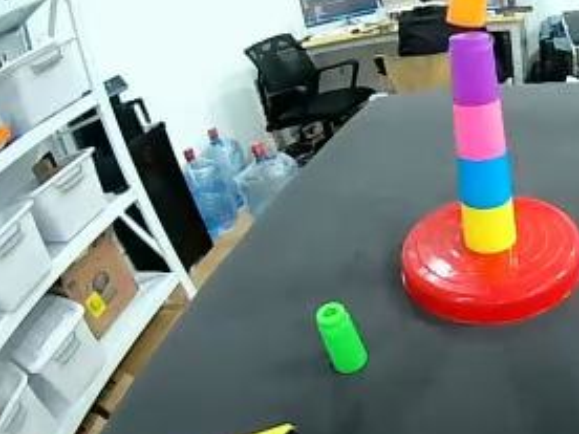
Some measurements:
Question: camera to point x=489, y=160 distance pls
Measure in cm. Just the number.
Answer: 32

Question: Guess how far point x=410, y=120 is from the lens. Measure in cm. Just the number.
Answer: 81

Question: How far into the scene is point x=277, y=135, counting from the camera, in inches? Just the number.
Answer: 122

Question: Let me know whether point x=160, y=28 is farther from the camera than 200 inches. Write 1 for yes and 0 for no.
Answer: 0

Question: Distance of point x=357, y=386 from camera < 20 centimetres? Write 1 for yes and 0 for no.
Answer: 0

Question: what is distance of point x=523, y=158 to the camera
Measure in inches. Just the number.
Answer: 21

